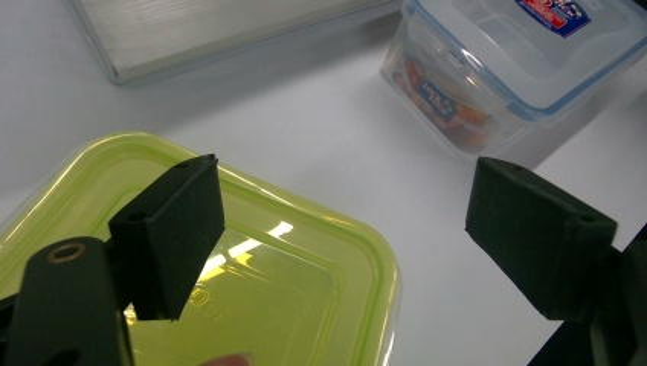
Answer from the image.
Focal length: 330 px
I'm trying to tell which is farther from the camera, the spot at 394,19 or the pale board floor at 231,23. spot at 394,19
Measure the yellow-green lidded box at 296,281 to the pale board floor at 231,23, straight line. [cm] 19.4
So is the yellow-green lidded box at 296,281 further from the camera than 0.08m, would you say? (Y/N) Y
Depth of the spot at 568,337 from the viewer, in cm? 19.9
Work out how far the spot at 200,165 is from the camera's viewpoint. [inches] 3.7
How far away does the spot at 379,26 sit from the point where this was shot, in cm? 30.1
